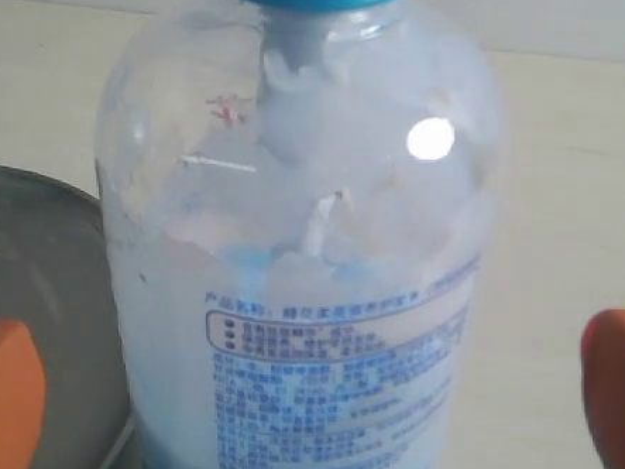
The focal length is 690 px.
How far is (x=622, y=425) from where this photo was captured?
11.0 centimetres

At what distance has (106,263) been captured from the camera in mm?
331

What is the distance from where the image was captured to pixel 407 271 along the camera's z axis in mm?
123

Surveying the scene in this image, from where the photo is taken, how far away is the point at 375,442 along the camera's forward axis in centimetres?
15.3

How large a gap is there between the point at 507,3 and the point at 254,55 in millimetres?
451

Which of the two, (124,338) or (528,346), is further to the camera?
(528,346)

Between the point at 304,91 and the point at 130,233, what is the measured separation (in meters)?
0.045

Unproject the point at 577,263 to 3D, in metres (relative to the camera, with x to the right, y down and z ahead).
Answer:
(0.134, 0.014, 0.359)

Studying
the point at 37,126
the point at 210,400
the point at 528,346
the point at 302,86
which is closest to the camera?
the point at 302,86

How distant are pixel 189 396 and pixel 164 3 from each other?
1.532ft

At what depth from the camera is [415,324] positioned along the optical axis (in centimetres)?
13.3

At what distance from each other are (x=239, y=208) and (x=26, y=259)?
0.804 feet

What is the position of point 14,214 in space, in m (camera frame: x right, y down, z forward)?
(-0.148, -0.010, 0.346)

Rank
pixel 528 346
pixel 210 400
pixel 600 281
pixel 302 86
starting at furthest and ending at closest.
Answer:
pixel 600 281 → pixel 528 346 → pixel 210 400 → pixel 302 86

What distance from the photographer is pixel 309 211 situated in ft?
0.389

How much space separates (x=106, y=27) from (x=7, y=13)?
8.1 cm

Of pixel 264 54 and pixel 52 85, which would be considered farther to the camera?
pixel 52 85

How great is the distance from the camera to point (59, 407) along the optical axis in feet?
0.909

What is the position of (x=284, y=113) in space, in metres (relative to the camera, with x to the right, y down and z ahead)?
(-0.005, -0.021, 0.118)

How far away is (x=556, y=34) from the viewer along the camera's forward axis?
527 mm

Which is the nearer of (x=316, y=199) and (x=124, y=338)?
(x=316, y=199)

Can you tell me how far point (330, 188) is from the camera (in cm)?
11.8

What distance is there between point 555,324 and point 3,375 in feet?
0.892
